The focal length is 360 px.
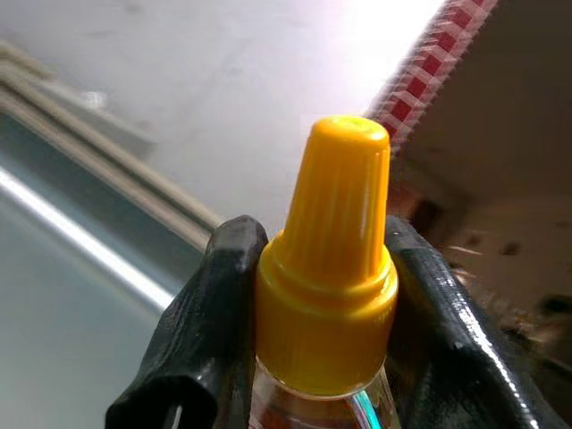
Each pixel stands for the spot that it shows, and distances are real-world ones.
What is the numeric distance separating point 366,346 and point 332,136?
39mm

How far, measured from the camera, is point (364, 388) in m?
0.074

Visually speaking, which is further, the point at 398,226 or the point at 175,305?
the point at 398,226

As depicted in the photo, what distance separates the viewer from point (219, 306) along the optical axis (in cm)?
6.0

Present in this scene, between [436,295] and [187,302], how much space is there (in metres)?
0.043

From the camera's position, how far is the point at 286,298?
0.065 m

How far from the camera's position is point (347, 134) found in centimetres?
6.0

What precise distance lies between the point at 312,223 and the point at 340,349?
0.079 ft

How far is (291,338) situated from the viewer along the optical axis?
0.220 ft

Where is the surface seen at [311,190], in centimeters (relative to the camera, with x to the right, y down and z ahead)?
(0.4, -0.3, 6.2)

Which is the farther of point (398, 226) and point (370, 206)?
point (398, 226)

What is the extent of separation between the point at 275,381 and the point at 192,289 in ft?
0.089

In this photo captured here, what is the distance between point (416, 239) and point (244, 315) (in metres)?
0.040

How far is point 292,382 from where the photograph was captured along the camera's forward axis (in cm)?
7.3

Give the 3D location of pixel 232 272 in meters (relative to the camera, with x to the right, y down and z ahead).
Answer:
(-0.010, 0.012, 0.067)

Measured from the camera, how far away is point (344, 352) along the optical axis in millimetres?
66

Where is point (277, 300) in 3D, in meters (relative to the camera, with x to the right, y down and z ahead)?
(-0.002, 0.017, 0.066)

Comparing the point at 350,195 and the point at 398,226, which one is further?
the point at 398,226

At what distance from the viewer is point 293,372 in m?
0.071

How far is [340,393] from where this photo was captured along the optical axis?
72mm
